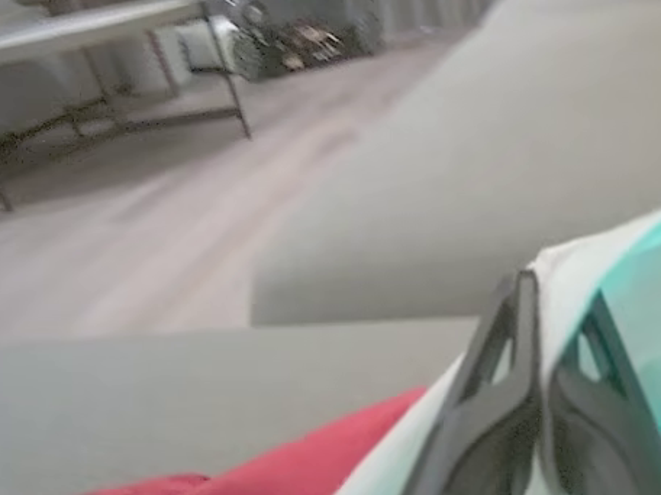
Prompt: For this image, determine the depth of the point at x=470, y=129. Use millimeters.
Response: 856 millimeters from the camera.

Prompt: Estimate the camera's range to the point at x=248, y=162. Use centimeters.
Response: Close to 230.0 centimeters.

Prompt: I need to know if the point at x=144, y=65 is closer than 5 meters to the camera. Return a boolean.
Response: True

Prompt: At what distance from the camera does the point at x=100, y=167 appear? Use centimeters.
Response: Depth: 267.4 centimeters.

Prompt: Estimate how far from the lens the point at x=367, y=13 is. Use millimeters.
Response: Roughly 3549 millimeters from the viewpoint.

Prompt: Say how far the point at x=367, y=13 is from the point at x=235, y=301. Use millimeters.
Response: Around 2444 millimeters.

